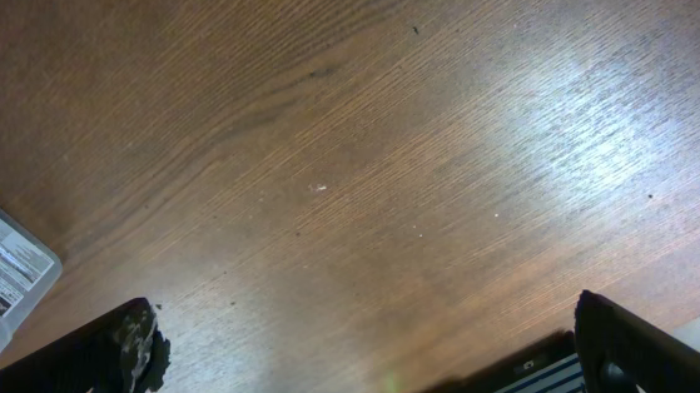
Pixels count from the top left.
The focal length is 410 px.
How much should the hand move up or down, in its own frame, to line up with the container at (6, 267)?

down 96 millimeters

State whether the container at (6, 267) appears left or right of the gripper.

left

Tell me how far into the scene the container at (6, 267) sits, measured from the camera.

266 millimeters

